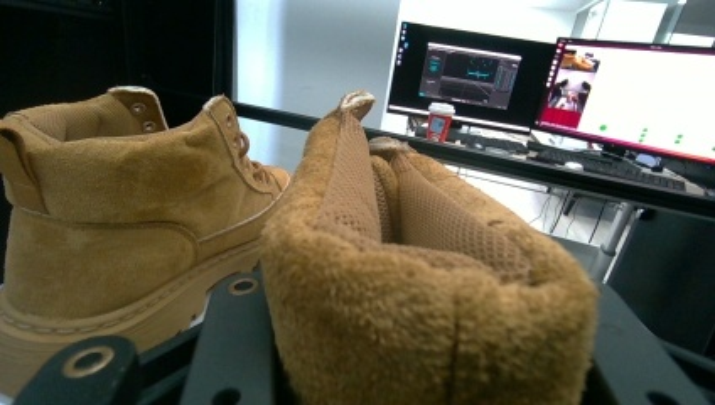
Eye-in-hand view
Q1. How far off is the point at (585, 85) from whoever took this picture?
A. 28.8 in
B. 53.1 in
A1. B.

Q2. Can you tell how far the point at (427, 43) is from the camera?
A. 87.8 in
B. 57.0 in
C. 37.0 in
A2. B.

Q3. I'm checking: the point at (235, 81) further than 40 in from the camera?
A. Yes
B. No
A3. A.

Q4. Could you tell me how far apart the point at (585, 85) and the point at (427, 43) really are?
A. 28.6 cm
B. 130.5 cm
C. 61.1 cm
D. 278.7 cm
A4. C.

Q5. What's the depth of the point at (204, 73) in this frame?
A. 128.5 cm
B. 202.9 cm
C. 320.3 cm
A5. A.

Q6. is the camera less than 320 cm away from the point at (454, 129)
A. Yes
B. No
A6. A.

